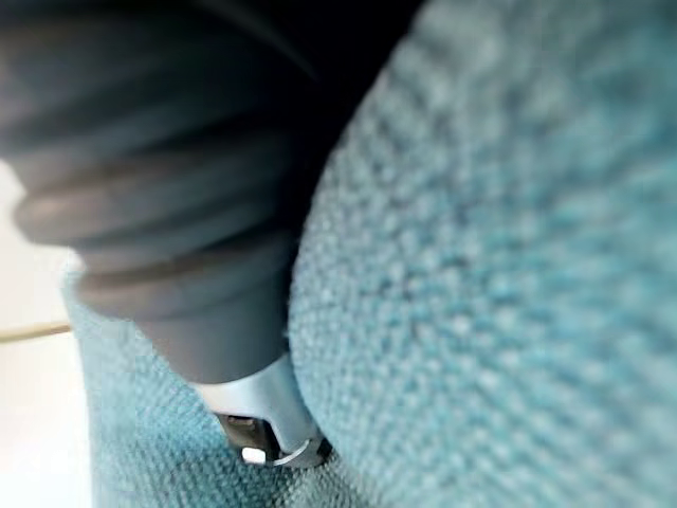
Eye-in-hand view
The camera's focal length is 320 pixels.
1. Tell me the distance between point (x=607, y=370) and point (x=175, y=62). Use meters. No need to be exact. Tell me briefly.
Measured point to point, point (x=607, y=370) and point (x=175, y=62) are 0.06 m apart.
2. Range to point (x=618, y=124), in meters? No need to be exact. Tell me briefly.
Point (x=618, y=124) sits 0.03 m from the camera.
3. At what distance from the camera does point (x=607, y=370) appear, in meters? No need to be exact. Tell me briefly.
Point (x=607, y=370) sits 0.04 m from the camera.
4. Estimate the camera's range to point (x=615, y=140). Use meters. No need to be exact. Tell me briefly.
From the viewpoint of this photo, point (x=615, y=140) is 0.03 m away.
